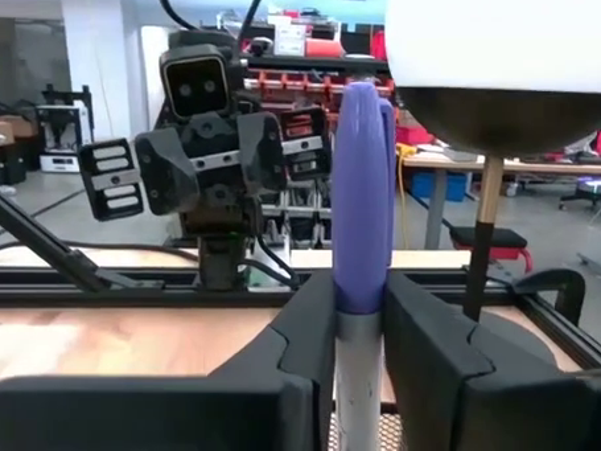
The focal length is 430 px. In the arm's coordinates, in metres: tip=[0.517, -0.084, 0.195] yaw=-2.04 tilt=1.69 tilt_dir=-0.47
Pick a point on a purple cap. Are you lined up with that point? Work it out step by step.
Purple cap: pixel (363, 200)
Spot straight below the gripper: (355, 286)
Offset right in the image ≈ -0.001 m
Offset up in the image ≈ -0.013 m (as if seen from straight overhead; perspective puts the point's pixel above the landing spot)
Image right, in the arm's axes = (cos(yaw), sin(yaw)) = (cos(-2.04), sin(-2.04)) = (-0.452, -0.892)
Image up, in the arm's axes = (-sin(yaw), cos(yaw)) = (0.892, -0.452)
Move = offset right · image right + offset up · image up = -0.001 · (-0.452, -0.892) + (-0.013) · (0.892, -0.452) = (-0.011, 0.007) m
Target = tip + move = (0.517, -0.084) + (-0.011, 0.007) = (0.506, -0.077) m
Distance to move = √((-0.011)² + 0.007²) = 0.013 m
Lined up (within 0.02 m)? 0.013 < 0.02, so yes
